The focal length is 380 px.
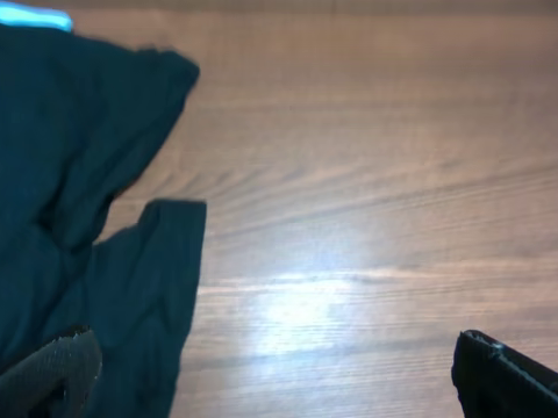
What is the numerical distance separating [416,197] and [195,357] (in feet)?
0.944

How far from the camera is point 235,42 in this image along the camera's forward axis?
490 mm

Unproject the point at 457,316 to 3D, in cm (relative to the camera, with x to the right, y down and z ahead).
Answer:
(18.1, 10.9, 38.1)

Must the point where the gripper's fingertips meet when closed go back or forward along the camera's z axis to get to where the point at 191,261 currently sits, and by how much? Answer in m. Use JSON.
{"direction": "forward", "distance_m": 0.279}

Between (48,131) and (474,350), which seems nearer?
(474,350)

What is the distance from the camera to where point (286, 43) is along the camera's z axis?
0.498m

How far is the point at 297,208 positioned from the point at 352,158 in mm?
93

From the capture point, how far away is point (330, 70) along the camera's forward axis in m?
0.488

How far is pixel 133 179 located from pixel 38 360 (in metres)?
0.347

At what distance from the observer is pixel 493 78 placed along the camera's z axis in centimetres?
51.0

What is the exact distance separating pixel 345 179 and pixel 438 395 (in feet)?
0.768

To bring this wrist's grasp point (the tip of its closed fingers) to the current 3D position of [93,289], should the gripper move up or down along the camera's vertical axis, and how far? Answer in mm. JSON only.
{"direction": "down", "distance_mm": 39}

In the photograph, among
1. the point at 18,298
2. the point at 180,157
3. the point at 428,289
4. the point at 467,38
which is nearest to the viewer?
the point at 18,298

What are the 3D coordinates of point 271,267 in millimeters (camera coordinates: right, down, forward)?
(-8, 59, 382)

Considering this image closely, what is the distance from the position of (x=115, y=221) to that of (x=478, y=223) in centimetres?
39.3

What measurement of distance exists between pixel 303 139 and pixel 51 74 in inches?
11.32

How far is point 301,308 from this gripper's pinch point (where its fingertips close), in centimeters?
28.2

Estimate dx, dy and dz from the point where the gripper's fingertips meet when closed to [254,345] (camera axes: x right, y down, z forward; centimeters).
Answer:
(-2.2, 9.4, 25.7)

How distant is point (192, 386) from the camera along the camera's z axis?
33.4cm

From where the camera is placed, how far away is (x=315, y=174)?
0.427 meters

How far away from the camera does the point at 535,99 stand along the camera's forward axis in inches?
19.82

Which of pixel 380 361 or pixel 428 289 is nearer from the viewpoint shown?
pixel 380 361

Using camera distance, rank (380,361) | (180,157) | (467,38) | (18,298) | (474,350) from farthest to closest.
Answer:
(467,38)
(180,157)
(380,361)
(18,298)
(474,350)

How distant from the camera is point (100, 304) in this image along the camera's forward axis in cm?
33.7

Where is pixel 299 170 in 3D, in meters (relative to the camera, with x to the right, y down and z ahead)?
(0.023, -0.044, 0.427)

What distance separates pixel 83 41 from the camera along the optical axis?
43.1 centimetres
